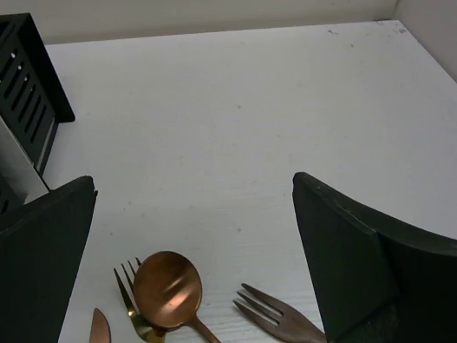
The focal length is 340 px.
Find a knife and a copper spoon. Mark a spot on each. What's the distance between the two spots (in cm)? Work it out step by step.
Knife: at (101, 326), depth ≈ 24.0 cm
Copper spoon: at (167, 282), depth ≈ 24.2 cm
Offset in the image plane ≈ 5.6 cm
Depth offset = 24.2 - 24.0 = 0.2 cm
Straight-line distance = √(offset in the image plane² + depth offset²) = √(5.6² + 0.2²) = 5.6 cm
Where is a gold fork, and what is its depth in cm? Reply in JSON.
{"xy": [140, 325], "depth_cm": 23.8}
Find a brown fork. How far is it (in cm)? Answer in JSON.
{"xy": [287, 325], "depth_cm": 23.6}
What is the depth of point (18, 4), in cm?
47.3
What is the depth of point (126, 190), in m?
0.322
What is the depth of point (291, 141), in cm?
35.5
